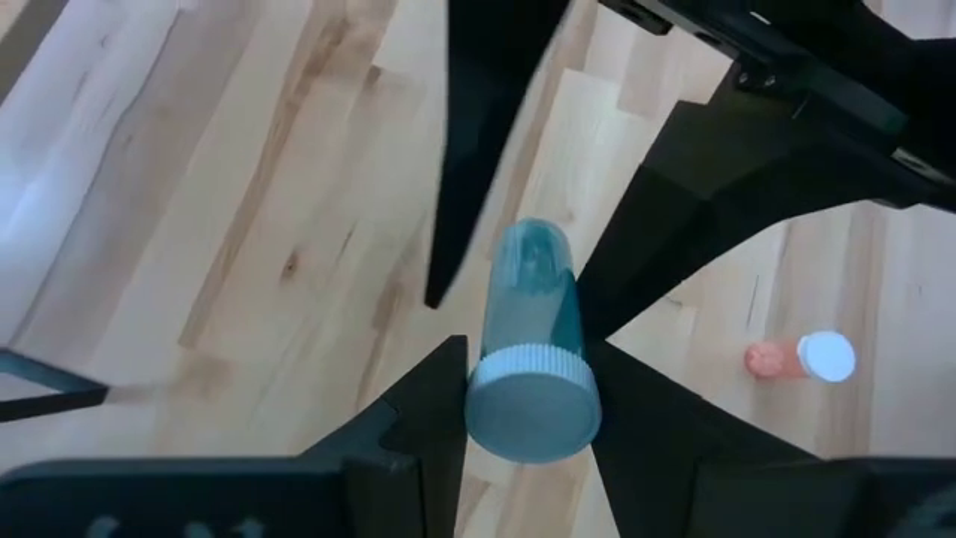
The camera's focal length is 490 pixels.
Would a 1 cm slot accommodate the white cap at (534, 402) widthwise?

no

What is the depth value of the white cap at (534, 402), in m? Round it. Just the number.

0.09

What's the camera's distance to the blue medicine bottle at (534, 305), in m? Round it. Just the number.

0.10

